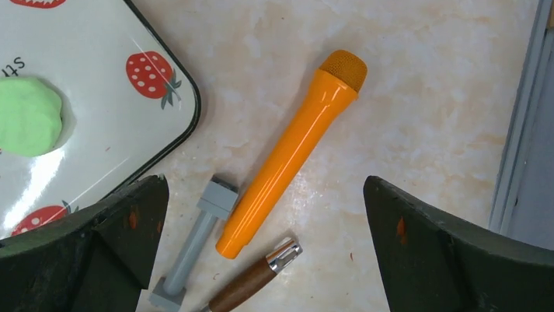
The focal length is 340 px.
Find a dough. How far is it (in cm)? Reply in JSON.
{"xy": [14, 120], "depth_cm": 32.1}
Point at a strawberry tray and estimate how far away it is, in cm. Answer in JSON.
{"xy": [44, 21], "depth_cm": 33.3}
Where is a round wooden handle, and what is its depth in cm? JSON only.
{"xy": [250, 282], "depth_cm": 34.3}
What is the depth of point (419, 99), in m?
0.364
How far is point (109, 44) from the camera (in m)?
0.338
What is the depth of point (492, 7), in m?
0.364
